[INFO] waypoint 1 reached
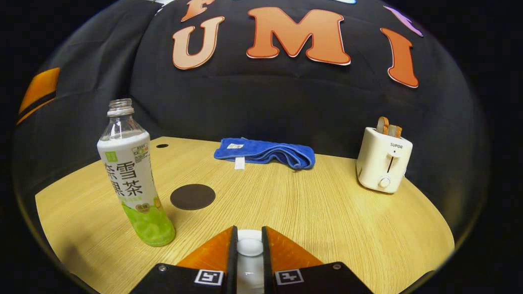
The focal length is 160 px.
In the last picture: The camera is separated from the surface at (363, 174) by 326 millimeters.
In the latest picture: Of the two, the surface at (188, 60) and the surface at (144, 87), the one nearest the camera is the surface at (188, 60).
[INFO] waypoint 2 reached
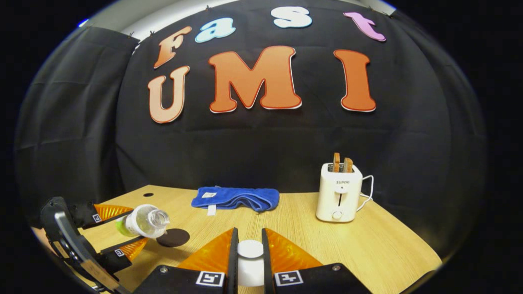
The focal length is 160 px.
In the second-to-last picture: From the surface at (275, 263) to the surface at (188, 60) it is 740 millimeters.
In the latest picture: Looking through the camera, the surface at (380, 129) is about 460 millimeters away.
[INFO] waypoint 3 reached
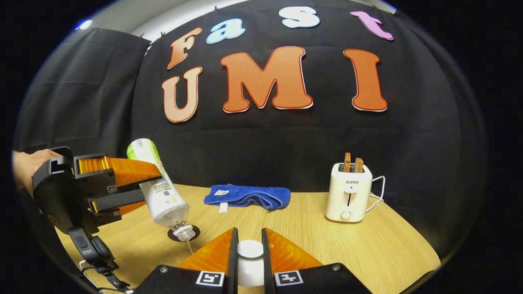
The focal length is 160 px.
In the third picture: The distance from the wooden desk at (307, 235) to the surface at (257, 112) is 476 millimeters.
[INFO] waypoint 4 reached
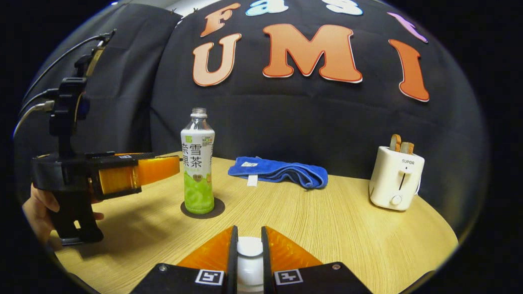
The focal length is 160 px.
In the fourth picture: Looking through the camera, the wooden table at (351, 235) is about 193 millimeters away.
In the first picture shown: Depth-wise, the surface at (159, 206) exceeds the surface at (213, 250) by 46 millimeters.
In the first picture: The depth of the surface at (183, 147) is 550 millimeters.
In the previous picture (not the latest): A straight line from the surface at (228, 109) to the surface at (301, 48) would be 413 millimeters long.
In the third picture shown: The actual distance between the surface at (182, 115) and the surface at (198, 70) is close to 264 millimeters.
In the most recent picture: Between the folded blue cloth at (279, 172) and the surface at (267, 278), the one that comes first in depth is the surface at (267, 278).
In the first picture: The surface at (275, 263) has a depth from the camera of 76 millimeters.
